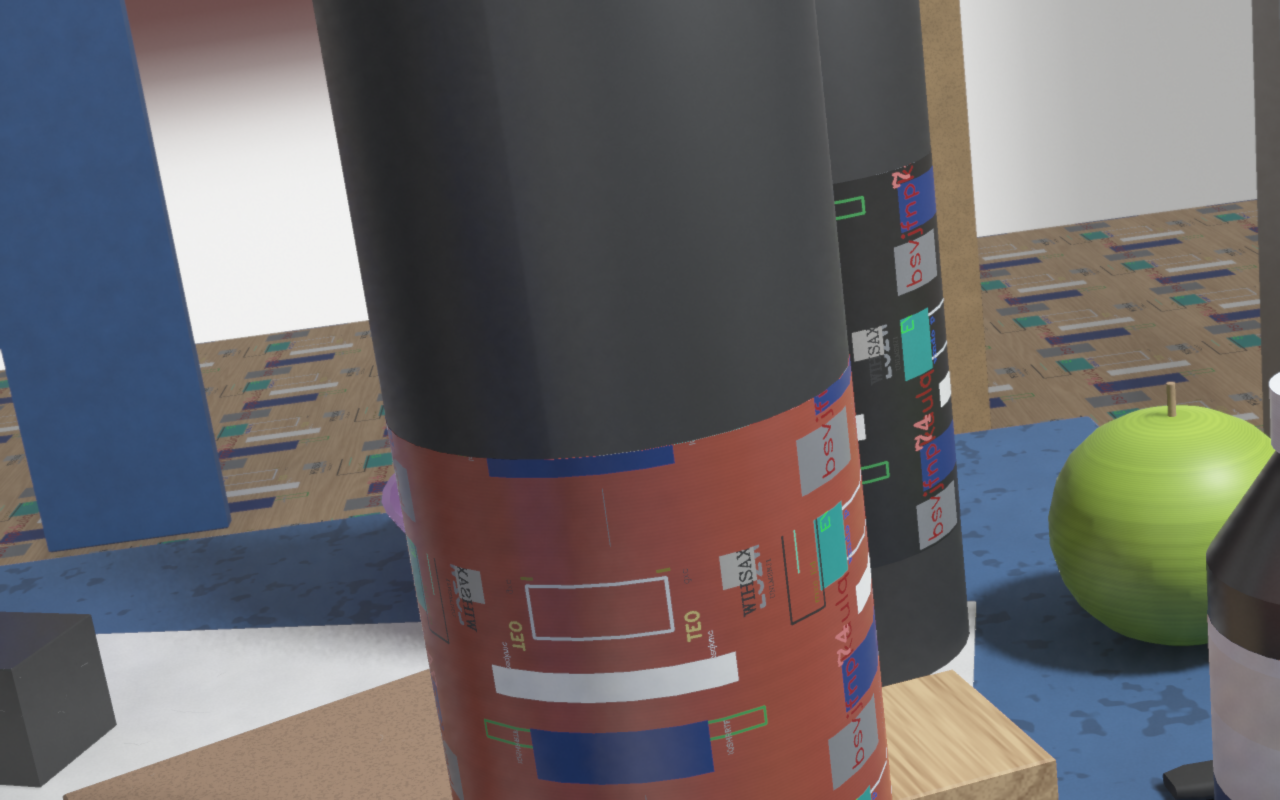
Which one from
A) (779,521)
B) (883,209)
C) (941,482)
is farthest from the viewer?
(941,482)

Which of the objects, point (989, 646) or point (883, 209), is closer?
point (883, 209)

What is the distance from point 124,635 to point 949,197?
2329 mm

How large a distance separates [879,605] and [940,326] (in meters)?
0.085

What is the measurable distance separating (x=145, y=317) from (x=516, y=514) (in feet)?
10.513

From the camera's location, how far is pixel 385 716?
519 millimetres

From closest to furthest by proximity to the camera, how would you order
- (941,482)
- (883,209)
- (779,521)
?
(779,521) → (883,209) → (941,482)

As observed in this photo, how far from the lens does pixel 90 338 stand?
11.105 feet

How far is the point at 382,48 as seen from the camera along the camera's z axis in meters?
0.292

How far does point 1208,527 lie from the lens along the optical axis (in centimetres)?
51.5

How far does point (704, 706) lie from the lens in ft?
1.037

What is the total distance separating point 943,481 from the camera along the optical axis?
1.784ft

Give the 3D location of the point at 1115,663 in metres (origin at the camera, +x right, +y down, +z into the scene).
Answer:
(0.143, 0.079, 0.547)

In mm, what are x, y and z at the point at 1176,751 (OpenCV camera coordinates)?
(146, 96, 493)

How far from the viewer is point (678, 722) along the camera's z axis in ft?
1.037

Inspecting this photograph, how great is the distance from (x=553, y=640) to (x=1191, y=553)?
0.265 meters

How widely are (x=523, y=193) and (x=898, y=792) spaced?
17.6cm

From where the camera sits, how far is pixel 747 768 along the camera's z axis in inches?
12.67

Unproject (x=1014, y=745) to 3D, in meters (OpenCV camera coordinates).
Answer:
(0.084, 0.078, 0.409)

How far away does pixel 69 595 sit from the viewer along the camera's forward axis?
2.343 ft

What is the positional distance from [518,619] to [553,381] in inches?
1.78

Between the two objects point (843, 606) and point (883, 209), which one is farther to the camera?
point (883, 209)
